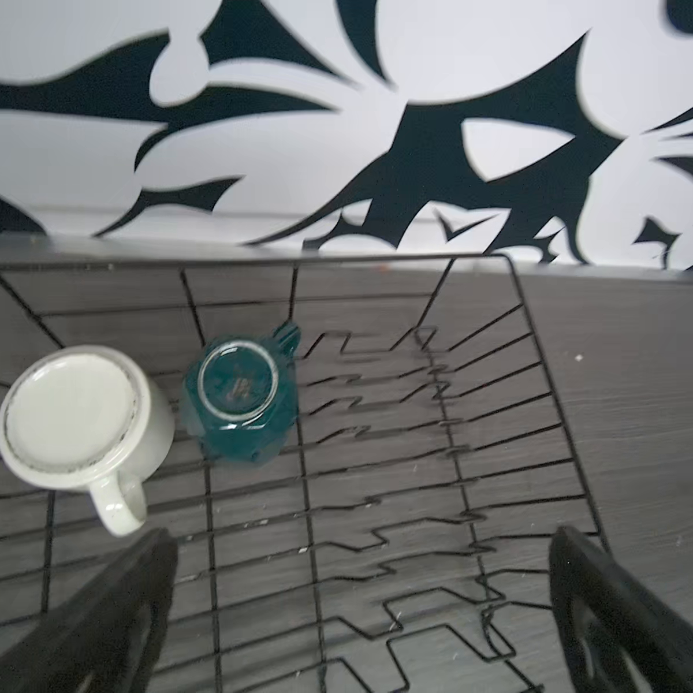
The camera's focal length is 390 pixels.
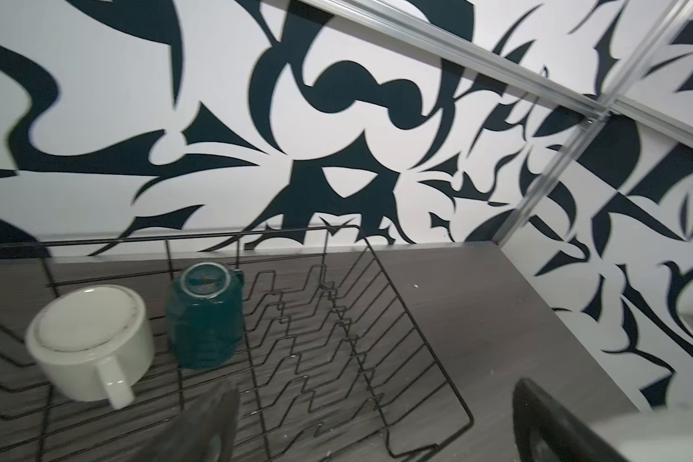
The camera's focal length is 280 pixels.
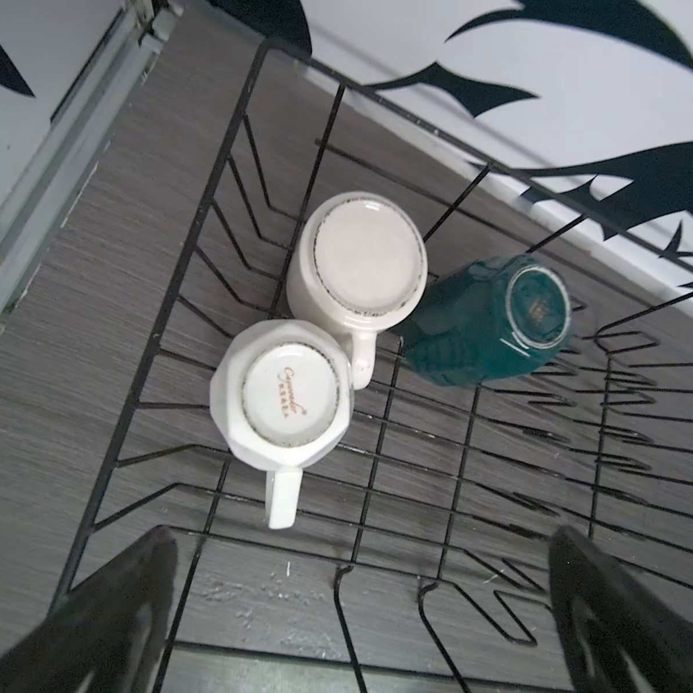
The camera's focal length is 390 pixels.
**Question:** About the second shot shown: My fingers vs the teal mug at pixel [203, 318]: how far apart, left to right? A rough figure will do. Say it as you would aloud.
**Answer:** seventeen centimetres left

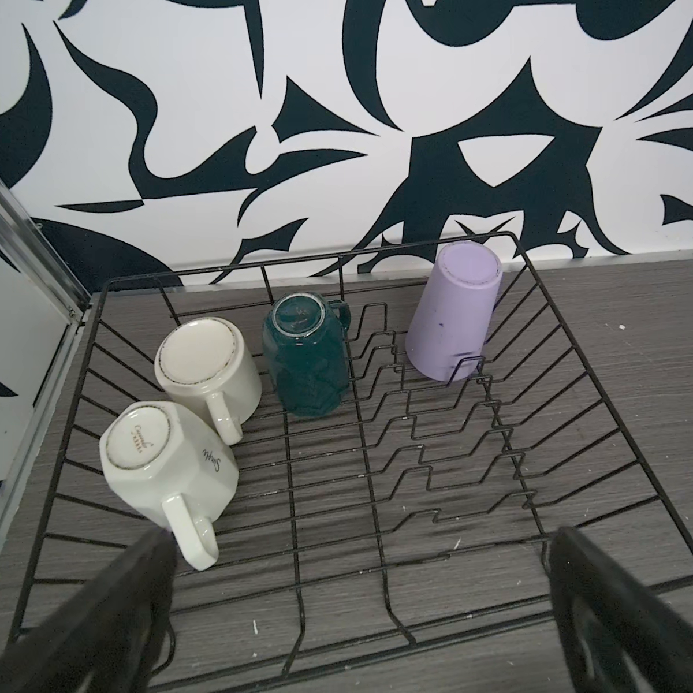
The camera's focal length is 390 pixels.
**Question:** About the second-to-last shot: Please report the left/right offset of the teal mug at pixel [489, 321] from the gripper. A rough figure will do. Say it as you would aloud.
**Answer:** eight centimetres right

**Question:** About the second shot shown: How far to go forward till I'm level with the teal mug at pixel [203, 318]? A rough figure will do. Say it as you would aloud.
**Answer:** seventeen centimetres

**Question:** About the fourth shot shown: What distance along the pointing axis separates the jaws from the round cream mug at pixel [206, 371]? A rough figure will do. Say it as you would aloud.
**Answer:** twenty-three centimetres

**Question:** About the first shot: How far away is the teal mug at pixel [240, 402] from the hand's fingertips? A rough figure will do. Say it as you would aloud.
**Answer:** fifteen centimetres

